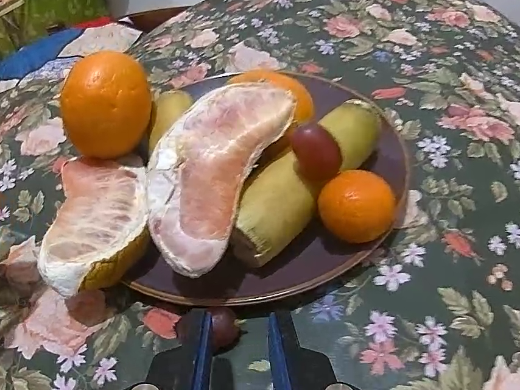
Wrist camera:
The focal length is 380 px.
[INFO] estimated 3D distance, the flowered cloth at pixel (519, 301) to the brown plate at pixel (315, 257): 107 millimetres
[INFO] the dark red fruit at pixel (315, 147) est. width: 19 millimetres
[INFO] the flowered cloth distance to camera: 143 millimetres
